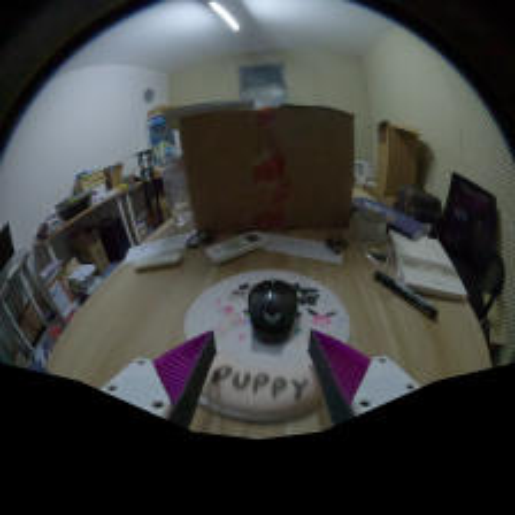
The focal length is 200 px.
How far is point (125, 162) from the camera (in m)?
2.357
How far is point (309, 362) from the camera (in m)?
0.197
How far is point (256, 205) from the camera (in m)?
0.485
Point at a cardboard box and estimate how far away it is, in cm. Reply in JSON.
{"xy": [286, 166], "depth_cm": 43.1}
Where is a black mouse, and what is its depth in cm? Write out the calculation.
Position in the image: (272, 304)
Endpoints: (249, 311), (295, 311)
Apparent size = 295 - 249 = 46 px
Actual size ≈ 5.8 cm
Distance from the camera = focal length × actual size / apparent size = 200 × 5.8 / 46 = 25.2 cm
